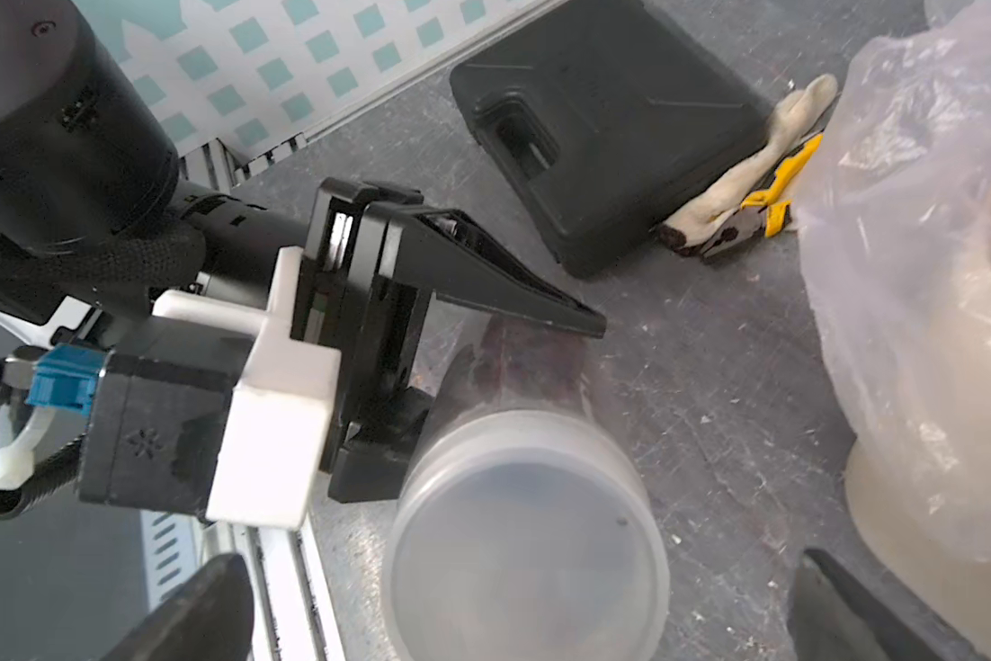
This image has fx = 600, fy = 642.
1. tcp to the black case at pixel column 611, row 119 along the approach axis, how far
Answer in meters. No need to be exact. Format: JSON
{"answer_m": 0.43}
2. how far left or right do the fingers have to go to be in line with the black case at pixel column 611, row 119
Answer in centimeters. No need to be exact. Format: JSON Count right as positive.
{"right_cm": 7}
